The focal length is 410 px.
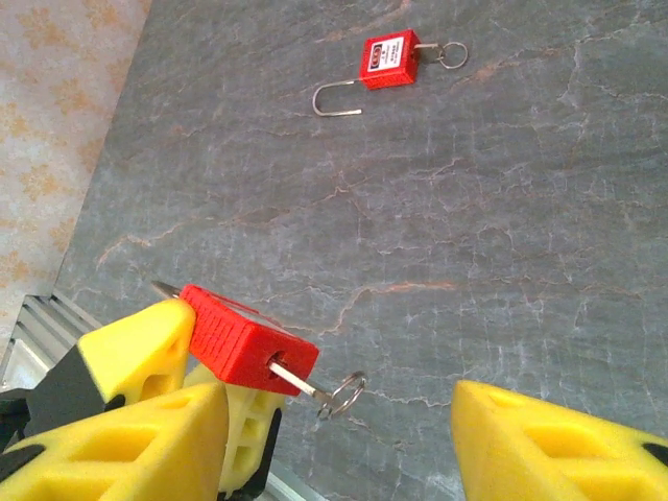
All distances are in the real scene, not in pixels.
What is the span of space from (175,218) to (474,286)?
353 millimetres

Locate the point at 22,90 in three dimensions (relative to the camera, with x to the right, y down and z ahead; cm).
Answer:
(-45.2, -22.5, 57.9)

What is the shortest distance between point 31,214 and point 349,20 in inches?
22.21

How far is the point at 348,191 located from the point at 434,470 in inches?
8.90

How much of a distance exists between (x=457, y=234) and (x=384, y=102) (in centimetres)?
13.8

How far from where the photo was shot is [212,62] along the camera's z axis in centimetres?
50.1

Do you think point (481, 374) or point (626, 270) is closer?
point (626, 270)

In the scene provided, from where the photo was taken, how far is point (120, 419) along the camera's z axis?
2.86 inches

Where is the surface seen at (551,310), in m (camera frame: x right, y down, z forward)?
(0.137, 0.041, 0.261)

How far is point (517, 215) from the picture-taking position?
283mm

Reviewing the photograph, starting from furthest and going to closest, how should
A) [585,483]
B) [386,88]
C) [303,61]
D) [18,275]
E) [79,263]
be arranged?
1. [18,275]
2. [79,263]
3. [303,61]
4. [386,88]
5. [585,483]

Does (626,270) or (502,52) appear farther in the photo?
(502,52)

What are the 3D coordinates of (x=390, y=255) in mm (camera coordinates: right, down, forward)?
(42, 6, 327)

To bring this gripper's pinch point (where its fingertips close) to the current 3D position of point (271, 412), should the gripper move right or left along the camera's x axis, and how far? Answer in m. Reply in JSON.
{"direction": "left", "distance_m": 0.029}

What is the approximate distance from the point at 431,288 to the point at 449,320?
0.03 m

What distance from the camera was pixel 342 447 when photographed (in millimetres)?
319

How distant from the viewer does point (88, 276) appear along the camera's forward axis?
56.4 cm

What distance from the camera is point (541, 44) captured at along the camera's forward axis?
0.967ft

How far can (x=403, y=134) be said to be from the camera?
34.2cm

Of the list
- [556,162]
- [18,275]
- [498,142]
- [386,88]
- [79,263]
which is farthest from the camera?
[18,275]

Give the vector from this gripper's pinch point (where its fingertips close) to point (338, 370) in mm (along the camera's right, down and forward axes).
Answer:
(0, 65, 240)

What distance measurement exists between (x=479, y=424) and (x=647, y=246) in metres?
0.23

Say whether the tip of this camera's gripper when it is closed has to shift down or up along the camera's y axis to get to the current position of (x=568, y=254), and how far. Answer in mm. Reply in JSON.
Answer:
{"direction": "up", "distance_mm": 31}

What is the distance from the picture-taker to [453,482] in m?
0.27

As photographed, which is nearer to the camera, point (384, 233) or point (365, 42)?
point (384, 233)

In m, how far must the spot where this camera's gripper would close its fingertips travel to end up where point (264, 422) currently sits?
0.09

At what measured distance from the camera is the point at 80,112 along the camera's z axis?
643mm
